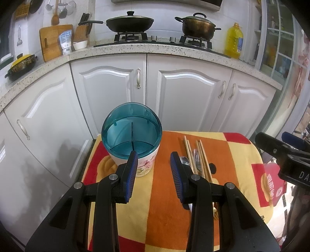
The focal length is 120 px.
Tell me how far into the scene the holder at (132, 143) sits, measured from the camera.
about 0.241 m
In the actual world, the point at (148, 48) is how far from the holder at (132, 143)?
about 0.421 m
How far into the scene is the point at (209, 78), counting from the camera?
about 0.523 m
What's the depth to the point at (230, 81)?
about 0.511 m
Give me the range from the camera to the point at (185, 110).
about 0.674 m
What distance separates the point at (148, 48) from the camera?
about 0.436 m
